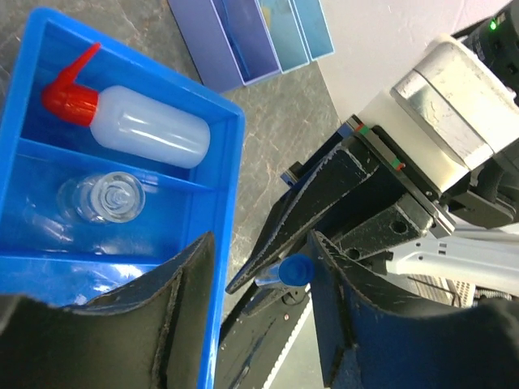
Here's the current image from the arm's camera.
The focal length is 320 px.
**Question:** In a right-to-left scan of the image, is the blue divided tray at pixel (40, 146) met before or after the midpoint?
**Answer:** After.

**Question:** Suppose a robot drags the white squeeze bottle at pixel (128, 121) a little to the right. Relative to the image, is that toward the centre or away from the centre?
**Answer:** Toward the centre.

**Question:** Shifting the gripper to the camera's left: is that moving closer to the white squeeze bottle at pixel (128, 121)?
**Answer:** Yes.

